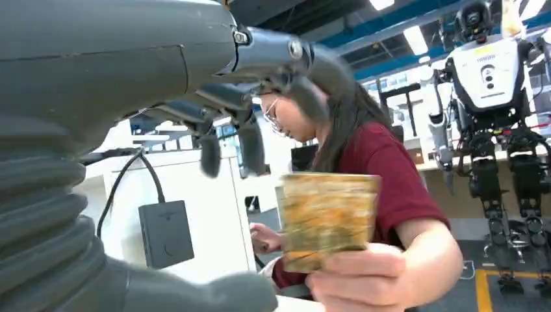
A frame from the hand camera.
Give the depth of the spot at pixel (441,98) relative to the camera. Give it in feet. Roughly is fine. 5 feet
Guess how far the spot at pixel (498,136) is from the lens. Give it in feet. Roughly is fine. 5 feet
the depth at the spot at pixel (492,155)? Give it in feet. Roughly is fine. 5 feet
What's the depth of the spot at pixel (429,108) in this frame? Give it in feet. Roughly is fine. 5 feet
